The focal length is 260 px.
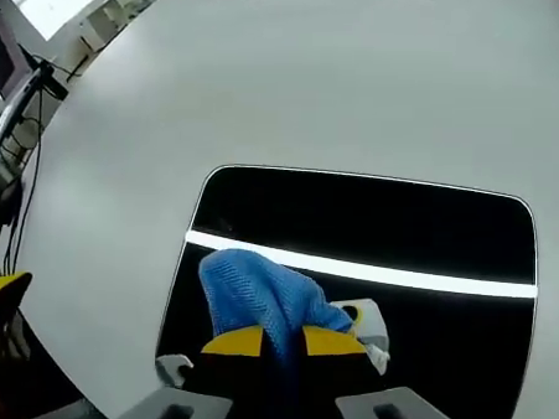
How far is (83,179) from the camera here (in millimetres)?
238

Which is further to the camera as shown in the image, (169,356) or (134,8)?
(134,8)

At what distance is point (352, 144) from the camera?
0.541 ft

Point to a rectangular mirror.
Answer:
(378, 220)

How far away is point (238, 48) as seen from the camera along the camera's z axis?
250 mm

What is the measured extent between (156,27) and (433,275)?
59.9 cm

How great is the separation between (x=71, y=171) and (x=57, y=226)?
78 mm

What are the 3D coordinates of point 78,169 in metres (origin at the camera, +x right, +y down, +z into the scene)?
(-0.250, -0.051, 0.252)

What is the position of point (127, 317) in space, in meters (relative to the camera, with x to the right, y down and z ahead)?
(-0.110, 0.079, 0.155)

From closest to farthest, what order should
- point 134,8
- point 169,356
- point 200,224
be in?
point 169,356 → point 200,224 → point 134,8

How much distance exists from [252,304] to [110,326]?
0.454ft

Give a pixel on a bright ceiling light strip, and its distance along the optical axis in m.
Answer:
(403, 275), 0.123 m

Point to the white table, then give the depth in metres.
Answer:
[353,71], 0.194 metres

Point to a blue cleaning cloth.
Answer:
(257, 296)

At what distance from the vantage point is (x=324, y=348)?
8.7 centimetres

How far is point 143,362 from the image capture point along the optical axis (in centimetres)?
13.8

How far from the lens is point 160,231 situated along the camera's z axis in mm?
176

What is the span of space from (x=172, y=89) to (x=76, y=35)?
4.228m

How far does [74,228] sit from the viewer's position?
0.210 m

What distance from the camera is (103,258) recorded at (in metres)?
0.182

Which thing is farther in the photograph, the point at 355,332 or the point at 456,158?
the point at 456,158
